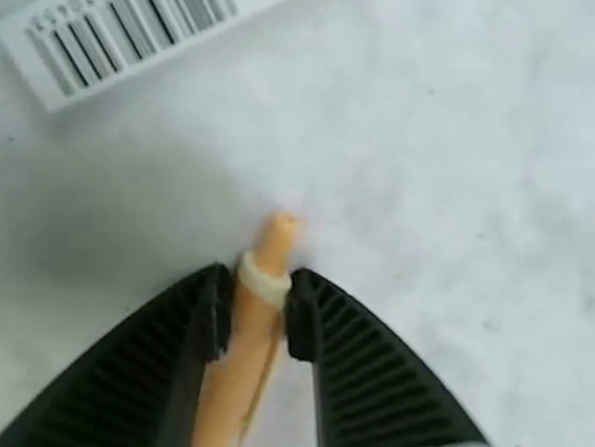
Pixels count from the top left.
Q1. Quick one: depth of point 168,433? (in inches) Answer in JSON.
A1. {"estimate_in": 3.8}

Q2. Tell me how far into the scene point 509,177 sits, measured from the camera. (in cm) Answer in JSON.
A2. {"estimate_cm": 13.2}

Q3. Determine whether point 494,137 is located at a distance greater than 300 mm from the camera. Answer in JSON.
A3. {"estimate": false}

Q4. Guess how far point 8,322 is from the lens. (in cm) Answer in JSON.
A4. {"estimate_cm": 14.6}

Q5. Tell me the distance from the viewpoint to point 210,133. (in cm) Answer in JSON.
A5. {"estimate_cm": 12.4}

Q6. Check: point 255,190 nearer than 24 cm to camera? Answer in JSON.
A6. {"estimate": true}

